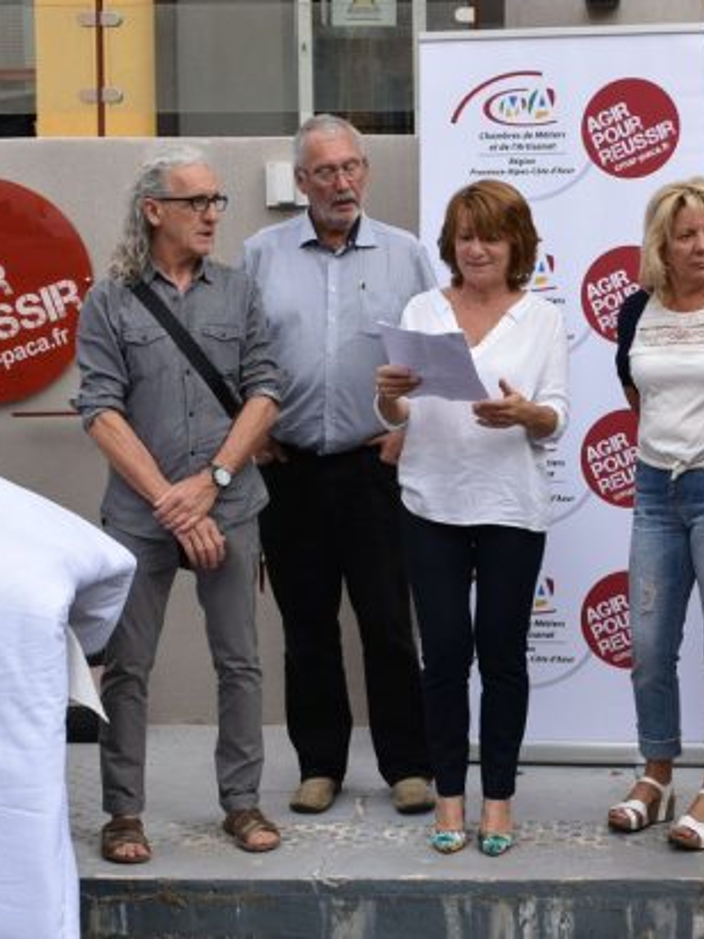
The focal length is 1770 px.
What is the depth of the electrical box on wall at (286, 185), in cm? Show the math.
Edges: (285, 159), (285, 209)
Physical size ~ 16.2 cm
Size in pixels = 209 - 159 = 50 px
Distance from the camera = focal length * physical size / size in pixels = 1770 * 16.2 / 50 = 573.5 cm
